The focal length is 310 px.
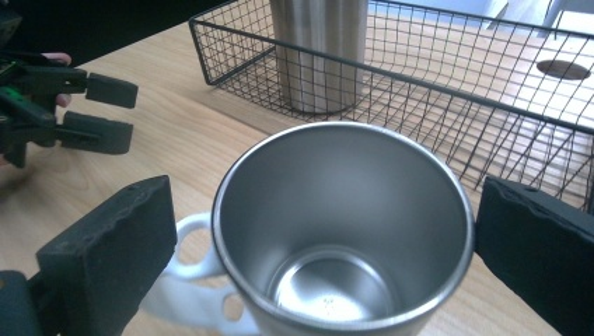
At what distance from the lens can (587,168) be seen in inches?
9.30

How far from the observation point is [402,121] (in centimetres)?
28.7

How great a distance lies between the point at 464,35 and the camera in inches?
16.83

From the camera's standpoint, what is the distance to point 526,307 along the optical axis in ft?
0.556

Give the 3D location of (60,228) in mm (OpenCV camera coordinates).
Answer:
(-181, 46, 233)

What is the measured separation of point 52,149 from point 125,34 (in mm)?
829

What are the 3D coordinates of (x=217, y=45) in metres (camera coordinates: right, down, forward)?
(-0.117, -0.186, 0.456)

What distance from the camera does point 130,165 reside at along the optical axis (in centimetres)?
27.8

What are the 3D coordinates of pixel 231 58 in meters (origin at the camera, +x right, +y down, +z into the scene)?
(-0.089, -0.155, 0.424)

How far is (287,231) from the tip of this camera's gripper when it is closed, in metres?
0.025

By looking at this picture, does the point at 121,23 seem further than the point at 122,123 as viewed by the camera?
Yes

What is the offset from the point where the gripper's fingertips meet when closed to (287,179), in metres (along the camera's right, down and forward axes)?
(-0.012, -0.004, 0.003)

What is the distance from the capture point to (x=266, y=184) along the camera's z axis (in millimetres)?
109

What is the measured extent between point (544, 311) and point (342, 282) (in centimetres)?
6.8

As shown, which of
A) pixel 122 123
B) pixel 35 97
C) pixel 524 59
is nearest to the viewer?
pixel 122 123

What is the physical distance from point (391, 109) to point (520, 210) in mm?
252

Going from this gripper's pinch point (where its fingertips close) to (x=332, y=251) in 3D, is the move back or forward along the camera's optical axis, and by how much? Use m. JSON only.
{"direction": "forward", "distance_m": 0.021}

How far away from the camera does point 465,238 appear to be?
0.081 meters

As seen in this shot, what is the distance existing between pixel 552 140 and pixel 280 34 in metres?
0.255

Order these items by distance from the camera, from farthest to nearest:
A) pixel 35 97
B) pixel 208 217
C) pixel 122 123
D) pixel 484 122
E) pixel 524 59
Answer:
pixel 524 59 > pixel 484 122 > pixel 35 97 > pixel 122 123 > pixel 208 217

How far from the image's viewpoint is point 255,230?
11.0 centimetres

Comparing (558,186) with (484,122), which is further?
(484,122)

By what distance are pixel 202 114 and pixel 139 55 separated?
21.6 cm

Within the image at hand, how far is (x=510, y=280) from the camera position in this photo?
0.250ft

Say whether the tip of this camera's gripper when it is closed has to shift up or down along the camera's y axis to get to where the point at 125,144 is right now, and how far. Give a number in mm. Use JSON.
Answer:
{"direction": "up", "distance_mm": 25}

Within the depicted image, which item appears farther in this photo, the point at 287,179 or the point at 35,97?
the point at 35,97

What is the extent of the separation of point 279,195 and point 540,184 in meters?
0.220
